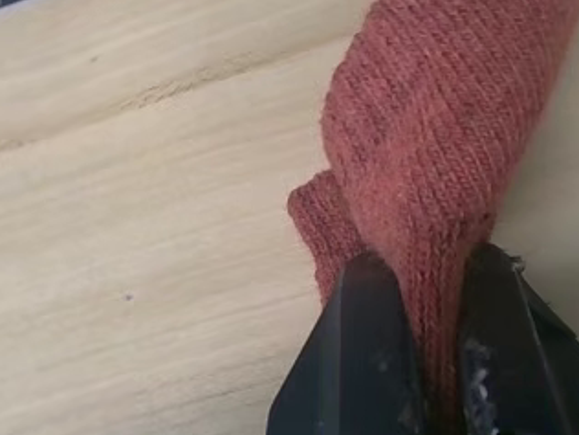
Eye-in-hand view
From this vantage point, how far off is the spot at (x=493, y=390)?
6.4 centimetres.

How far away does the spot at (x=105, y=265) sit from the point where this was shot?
13.9 centimetres.

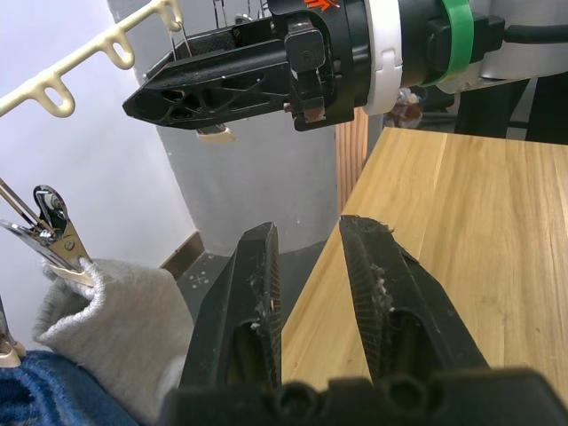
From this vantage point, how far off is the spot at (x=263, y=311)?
6.6 centimetres.

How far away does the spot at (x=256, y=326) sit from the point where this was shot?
6.4 centimetres.

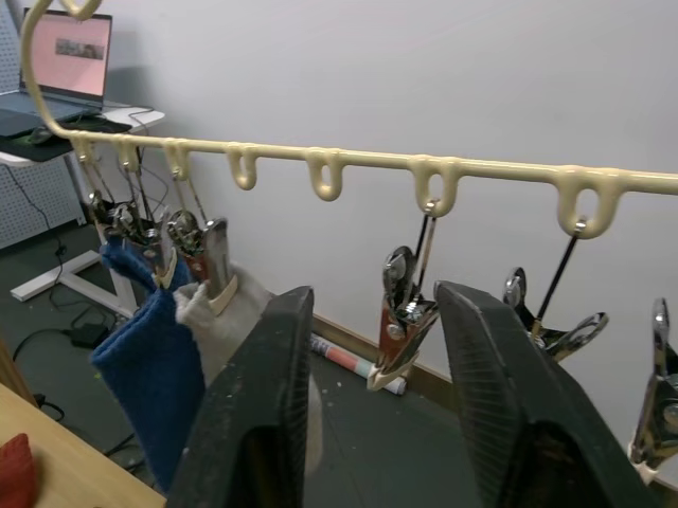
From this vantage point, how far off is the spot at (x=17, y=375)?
49.3 centimetres.

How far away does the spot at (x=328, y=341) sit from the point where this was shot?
125.0 centimetres.

